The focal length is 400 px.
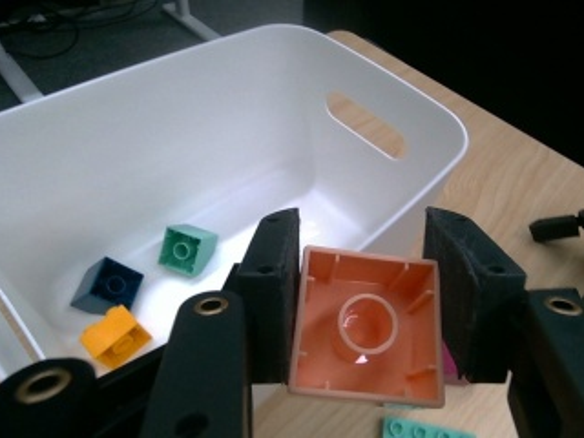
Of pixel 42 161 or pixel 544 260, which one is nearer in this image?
pixel 42 161

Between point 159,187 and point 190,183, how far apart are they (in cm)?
2.9

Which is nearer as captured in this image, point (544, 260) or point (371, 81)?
point (371, 81)

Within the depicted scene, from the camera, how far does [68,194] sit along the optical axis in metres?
0.267

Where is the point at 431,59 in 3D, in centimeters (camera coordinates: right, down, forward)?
(36.6, -41.9, 100.9)

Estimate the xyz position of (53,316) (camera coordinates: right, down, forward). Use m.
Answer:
(-0.165, 0.068, 0.287)

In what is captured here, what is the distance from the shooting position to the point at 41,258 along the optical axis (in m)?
0.275

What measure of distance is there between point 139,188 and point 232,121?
0.297 feet

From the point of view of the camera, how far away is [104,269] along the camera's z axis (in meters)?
0.293

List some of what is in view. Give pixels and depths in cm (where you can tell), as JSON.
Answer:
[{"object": "green brick", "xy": [187, 249], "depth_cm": 32.2}, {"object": "dark blue brick", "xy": [108, 283], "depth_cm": 29.5}, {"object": "yellow-orange brick", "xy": [114, 334], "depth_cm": 26.2}, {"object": "white bin", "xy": [210, 110], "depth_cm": 30.8}, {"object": "orange brick", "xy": [365, 327]}, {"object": "teal flat brick", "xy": [424, 429]}]

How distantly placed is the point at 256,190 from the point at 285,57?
0.407 feet

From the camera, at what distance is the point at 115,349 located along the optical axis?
26.6cm

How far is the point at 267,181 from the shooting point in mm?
388

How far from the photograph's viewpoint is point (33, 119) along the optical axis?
22.5 centimetres

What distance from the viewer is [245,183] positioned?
0.380 meters

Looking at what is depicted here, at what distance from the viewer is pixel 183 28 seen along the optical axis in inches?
72.76

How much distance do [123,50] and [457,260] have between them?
191.4cm

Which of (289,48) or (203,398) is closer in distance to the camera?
(203,398)
